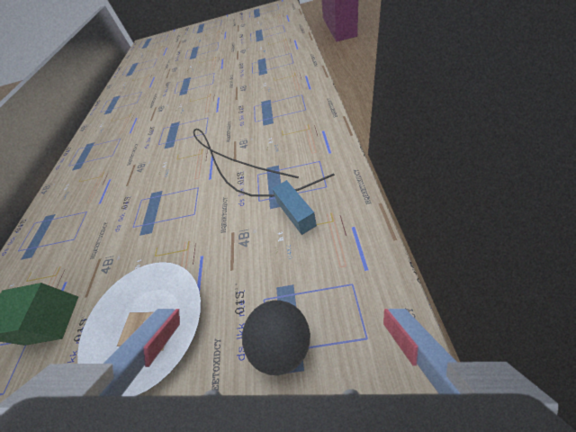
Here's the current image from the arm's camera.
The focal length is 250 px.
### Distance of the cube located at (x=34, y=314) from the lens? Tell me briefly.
Somewhere near 11.9 in.

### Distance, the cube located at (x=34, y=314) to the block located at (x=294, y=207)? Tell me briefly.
They're about 13.3 in apart.

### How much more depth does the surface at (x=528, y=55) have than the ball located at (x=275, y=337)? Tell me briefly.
Roughly 9.2 in farther from the camera.

